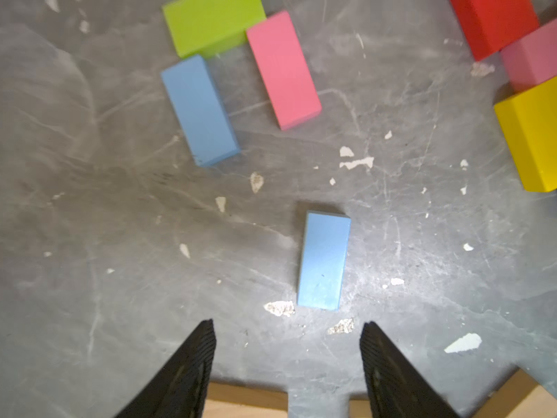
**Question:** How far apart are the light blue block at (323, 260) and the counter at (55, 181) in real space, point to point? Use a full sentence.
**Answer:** The actual distance between the light blue block at (323, 260) and the counter at (55, 181) is close to 8 inches.

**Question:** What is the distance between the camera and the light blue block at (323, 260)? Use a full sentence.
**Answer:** The camera sees the light blue block at (323, 260) at a depth of 6 inches.

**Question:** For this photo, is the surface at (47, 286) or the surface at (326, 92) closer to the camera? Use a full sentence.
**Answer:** Out of the surface at (47, 286) and the surface at (326, 92), closest to the camera is the surface at (326, 92).

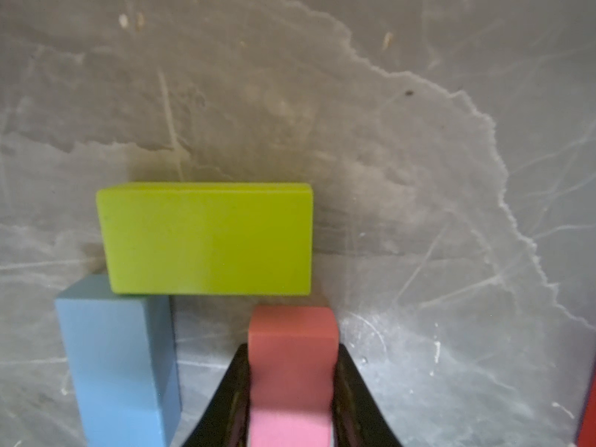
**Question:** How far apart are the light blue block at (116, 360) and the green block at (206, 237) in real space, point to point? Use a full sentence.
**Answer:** The actual distance between the light blue block at (116, 360) and the green block at (206, 237) is close to 2 inches.

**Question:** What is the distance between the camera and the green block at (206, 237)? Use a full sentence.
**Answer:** The camera sees the green block at (206, 237) at a depth of 3 inches.

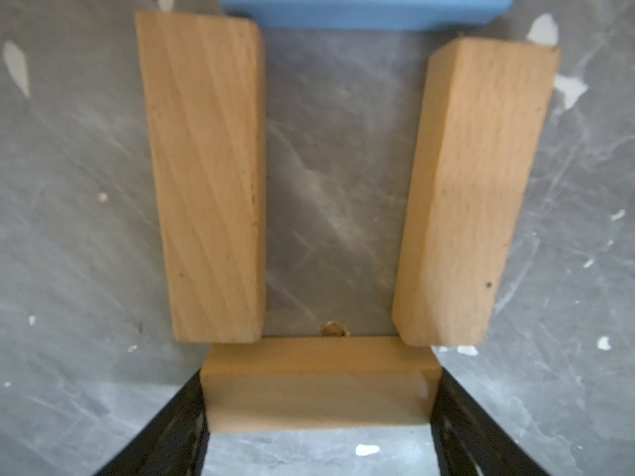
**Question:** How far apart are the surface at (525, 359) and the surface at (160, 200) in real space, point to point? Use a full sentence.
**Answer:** The actual distance between the surface at (525, 359) and the surface at (160, 200) is close to 5 inches.

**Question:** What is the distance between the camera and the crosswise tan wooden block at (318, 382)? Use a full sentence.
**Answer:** The camera sees the crosswise tan wooden block at (318, 382) at a depth of 3 inches.

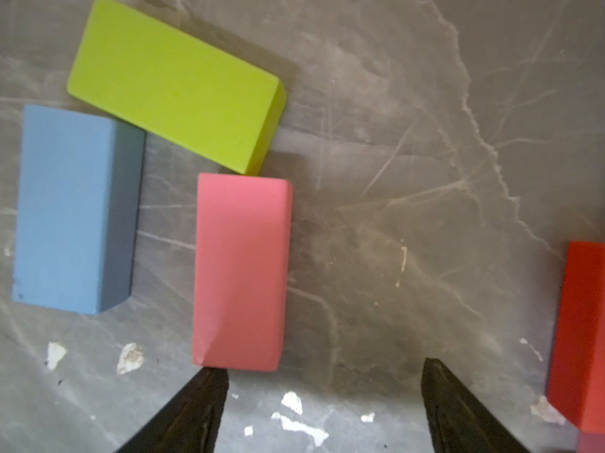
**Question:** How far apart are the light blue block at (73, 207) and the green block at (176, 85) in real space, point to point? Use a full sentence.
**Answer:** The actual distance between the light blue block at (73, 207) and the green block at (176, 85) is close to 2 inches.

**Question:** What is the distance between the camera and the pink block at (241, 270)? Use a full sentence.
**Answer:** The camera sees the pink block at (241, 270) at a depth of 3 inches.

